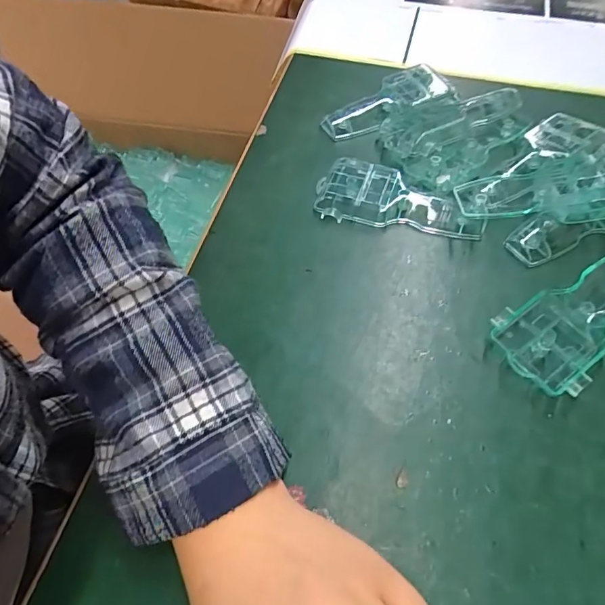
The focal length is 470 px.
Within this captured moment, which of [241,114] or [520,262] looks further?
[241,114]

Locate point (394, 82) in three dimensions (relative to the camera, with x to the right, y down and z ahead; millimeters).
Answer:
(83, -198, 421)

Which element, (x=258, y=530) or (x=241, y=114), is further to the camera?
(x=241, y=114)

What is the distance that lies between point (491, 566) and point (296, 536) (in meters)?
0.106

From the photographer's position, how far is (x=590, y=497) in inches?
9.74

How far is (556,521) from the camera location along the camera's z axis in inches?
9.52

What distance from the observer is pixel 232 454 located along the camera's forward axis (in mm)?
210

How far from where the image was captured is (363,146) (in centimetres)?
39.7

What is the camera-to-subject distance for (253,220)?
0.352 meters

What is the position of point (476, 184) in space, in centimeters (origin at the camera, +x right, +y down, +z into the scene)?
(12.9, -8.8, 34.7)

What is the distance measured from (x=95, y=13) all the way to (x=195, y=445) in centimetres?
103.2

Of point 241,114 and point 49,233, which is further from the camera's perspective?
point 241,114

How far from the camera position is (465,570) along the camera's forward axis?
0.231 metres

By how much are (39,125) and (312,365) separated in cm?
19.0

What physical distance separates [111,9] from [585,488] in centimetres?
107.3

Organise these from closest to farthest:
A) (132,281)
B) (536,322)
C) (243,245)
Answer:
(132,281) → (536,322) → (243,245)

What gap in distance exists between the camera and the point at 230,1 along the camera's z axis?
869 mm

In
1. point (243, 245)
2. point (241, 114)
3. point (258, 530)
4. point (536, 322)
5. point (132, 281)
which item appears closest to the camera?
point (258, 530)

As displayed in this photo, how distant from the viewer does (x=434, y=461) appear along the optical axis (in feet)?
0.847

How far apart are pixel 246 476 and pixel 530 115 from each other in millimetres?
375

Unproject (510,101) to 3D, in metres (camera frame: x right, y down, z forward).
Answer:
(0.182, -0.176, 0.408)

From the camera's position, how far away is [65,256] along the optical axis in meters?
0.217

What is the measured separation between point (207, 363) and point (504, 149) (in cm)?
29.9
